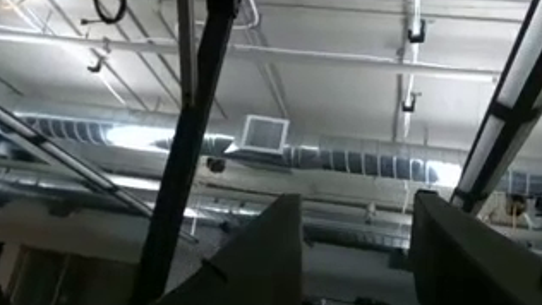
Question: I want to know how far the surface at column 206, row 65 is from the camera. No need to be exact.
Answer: That's 81 centimeters.

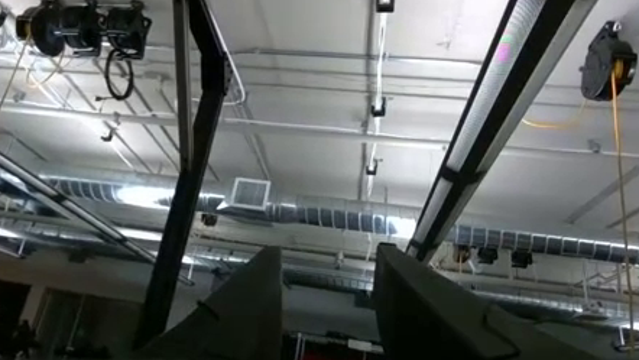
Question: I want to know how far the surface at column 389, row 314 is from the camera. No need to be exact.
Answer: That's 9 centimeters.

